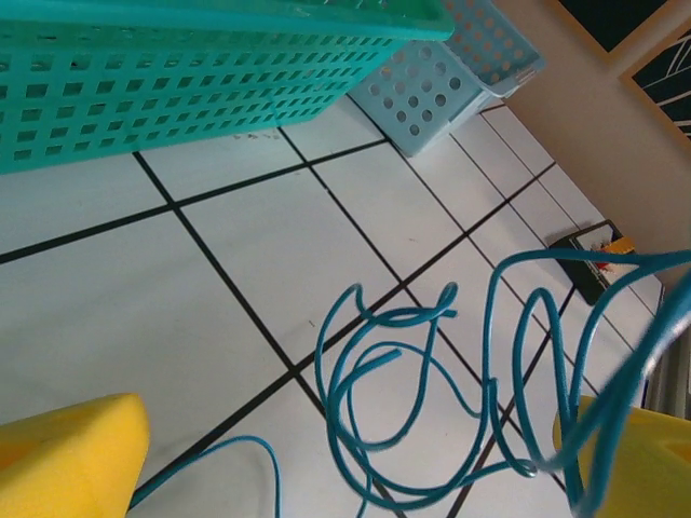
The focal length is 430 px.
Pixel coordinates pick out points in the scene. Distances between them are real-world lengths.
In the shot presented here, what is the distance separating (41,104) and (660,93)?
632 mm

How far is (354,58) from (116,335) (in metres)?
0.18

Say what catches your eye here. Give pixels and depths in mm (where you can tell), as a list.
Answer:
- pale blue perforated basket [432,86]: 307 mm
- teal basket [216,76]: 176 mm
- blue cable [418,404]

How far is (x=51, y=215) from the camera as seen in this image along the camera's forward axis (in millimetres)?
176

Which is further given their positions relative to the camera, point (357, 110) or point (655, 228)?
point (655, 228)

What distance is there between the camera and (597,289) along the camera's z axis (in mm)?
385

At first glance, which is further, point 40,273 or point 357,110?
point 357,110

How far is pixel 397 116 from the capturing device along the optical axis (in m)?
0.33

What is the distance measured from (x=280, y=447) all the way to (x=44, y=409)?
8.6cm

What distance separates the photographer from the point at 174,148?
228 millimetres

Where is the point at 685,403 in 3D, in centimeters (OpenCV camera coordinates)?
(31.3, 13.0, 38.8)

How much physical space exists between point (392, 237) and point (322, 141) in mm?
85

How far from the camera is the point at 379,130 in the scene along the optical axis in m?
0.35

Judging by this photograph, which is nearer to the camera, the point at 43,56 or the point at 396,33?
the point at 43,56

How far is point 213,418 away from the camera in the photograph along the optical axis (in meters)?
0.17

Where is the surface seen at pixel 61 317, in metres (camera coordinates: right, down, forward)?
(-0.106, 0.021, 0.158)

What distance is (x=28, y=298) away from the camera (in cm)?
15.6

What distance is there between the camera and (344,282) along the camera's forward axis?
0.24 meters
